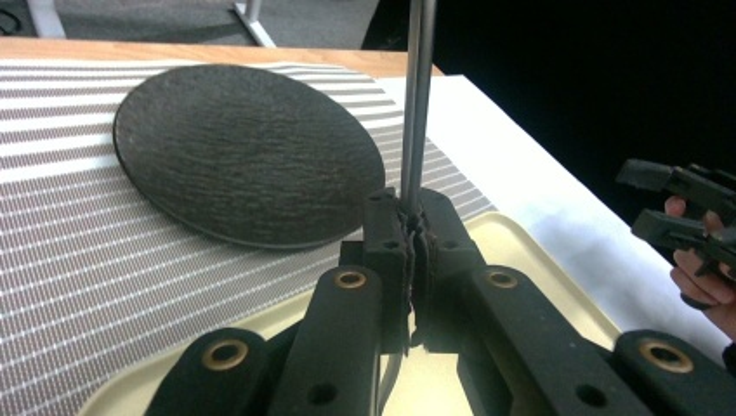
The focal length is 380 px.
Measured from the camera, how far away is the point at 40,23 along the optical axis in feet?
3.851

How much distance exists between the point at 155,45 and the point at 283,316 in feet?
1.128

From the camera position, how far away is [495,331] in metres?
0.060

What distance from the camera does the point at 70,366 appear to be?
0.594ft

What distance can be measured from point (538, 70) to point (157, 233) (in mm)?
1091

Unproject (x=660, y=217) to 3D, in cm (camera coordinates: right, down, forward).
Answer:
(22.0, 0.7, 28.2)

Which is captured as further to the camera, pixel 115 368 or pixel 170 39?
pixel 170 39

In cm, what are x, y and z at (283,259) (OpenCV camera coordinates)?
(-6.0, 3.6, 26.7)

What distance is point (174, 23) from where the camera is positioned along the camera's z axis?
151.0 centimetres

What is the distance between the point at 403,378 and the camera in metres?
0.241

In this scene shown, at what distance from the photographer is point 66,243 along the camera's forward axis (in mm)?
217

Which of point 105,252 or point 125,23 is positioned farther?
point 125,23

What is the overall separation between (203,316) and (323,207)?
0.386 feet

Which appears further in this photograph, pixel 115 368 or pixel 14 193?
pixel 14 193

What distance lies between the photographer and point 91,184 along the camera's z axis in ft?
0.809

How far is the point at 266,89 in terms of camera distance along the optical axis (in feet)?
1.181

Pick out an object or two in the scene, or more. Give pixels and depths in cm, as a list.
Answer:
- shaft (417,96): 9.1 cm

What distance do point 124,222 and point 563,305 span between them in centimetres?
36.4
